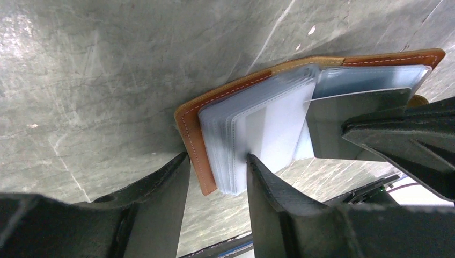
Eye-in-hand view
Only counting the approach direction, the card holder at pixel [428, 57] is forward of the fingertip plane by 3.0 cm.
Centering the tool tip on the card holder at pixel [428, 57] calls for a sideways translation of 11.6 cm to the right.
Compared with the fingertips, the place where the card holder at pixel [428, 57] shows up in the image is higher.
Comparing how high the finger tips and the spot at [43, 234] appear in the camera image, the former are higher.
